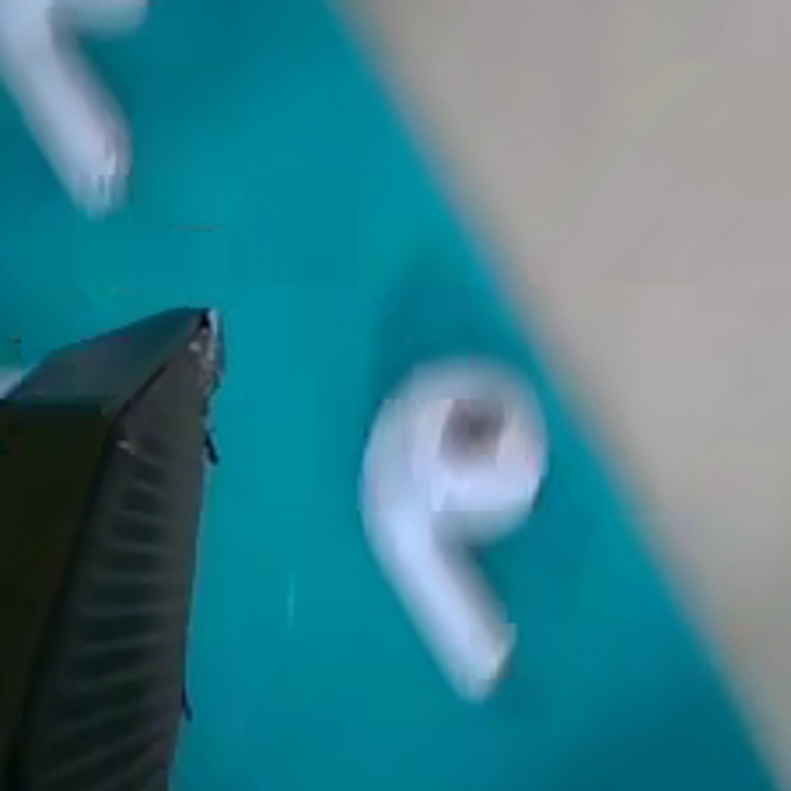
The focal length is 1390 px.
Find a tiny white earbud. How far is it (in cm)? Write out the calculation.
Pixel: (456, 442)
Opposite edges: (424, 633), (473, 361)
Span in the image = √((473 - 424)² + (633 - 361)²) = 276 px
True span ≈ 3.3 cm
Depth = focal length × true span / span in the image = 1390 × 3.3 / 276 = 16.6 cm
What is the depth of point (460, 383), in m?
0.17
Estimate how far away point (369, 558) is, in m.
0.16
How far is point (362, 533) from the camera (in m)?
0.17
